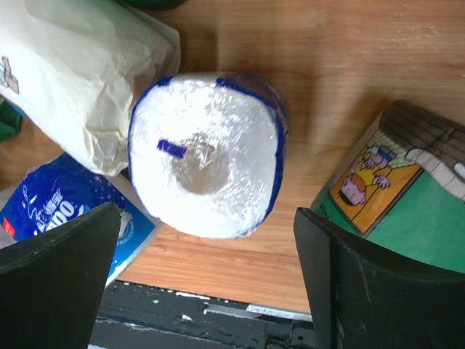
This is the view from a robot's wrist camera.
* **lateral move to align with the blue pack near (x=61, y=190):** left: 0.124 metres
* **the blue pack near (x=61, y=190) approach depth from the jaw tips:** 0.071 metres
